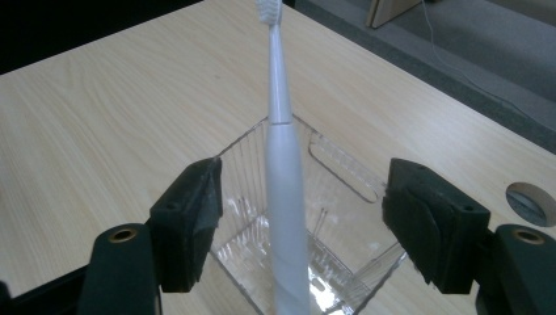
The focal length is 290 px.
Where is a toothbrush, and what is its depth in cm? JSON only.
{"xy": [285, 175], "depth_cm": 16.4}
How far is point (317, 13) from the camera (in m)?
1.507
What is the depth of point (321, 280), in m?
0.232
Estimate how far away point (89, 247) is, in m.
0.243
